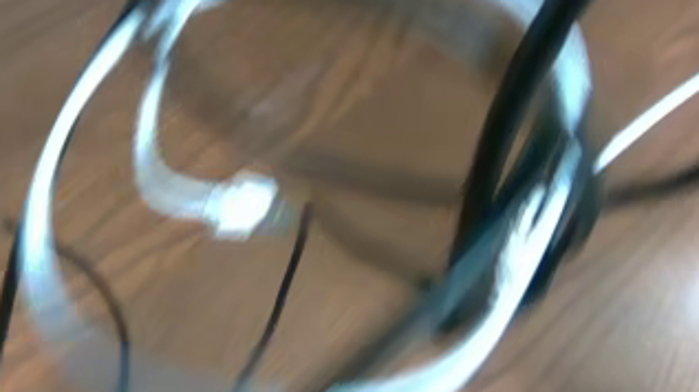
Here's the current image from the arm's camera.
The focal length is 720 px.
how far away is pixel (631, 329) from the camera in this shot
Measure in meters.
Roughly 0.620 meters from the viewpoint.

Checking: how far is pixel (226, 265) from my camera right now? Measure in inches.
Approximately 19.7 inches.

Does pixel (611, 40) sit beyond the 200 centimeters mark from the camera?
No

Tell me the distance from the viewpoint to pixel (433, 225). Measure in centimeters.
Around 58.5 centimeters.

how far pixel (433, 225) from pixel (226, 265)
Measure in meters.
Straight line: 0.175 meters.

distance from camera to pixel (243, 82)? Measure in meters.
I'd estimate 0.569 meters.

